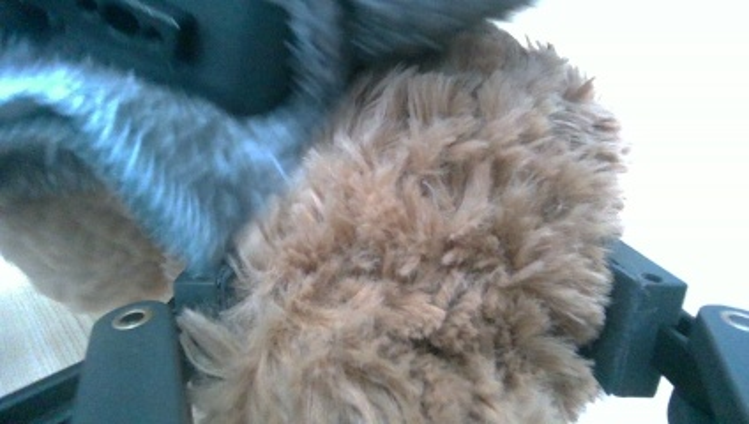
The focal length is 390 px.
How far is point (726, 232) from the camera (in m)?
0.157
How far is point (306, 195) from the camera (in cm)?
6.9
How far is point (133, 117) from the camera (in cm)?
7.2
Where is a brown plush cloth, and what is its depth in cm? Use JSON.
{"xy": [424, 285], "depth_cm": 6.4}
